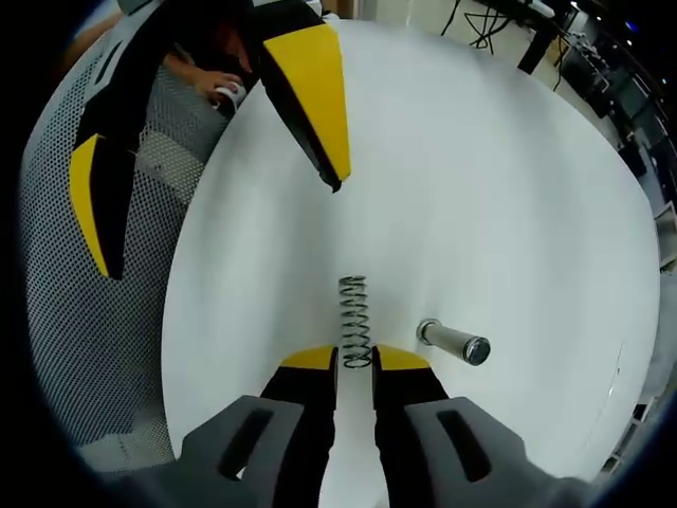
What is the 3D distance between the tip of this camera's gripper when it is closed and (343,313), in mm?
26

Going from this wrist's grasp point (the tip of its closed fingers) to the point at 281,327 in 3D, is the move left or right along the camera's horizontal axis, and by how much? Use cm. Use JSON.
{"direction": "left", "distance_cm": 4.3}

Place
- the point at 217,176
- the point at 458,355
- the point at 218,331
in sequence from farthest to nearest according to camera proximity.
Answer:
the point at 217,176 > the point at 218,331 > the point at 458,355

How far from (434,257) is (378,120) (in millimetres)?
117

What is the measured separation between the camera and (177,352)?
0.120 meters

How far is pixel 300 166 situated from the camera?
0.149 metres

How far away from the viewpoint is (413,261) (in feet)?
0.436

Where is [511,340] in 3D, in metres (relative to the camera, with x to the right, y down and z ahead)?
(0.118, 0.064, 0.119)

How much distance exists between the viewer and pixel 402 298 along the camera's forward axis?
12.8 cm

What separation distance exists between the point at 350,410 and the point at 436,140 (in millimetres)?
203

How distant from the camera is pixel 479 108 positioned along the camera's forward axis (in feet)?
0.545

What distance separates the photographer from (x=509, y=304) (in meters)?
0.125

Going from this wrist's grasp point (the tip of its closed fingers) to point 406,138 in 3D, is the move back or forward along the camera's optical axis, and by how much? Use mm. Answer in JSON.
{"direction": "forward", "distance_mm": 28}

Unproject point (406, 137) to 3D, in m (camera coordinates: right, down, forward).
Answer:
(0.046, -0.089, 0.154)

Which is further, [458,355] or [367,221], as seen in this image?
[367,221]

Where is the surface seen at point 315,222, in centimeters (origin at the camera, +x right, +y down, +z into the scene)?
(-2.0, -1.8, 13.9)

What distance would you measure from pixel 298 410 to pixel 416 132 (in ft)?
0.619

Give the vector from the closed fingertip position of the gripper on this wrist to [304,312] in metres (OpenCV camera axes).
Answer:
(-0.029, -0.026, 0.001)

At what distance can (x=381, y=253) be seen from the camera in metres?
0.134

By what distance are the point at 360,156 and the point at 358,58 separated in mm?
152

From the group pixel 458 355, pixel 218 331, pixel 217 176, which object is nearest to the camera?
pixel 458 355

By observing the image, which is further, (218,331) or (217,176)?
(217,176)

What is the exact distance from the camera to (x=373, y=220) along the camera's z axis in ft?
0.455

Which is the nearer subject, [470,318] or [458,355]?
[458,355]

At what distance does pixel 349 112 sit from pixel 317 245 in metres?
0.115

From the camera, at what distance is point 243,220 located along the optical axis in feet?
0.461
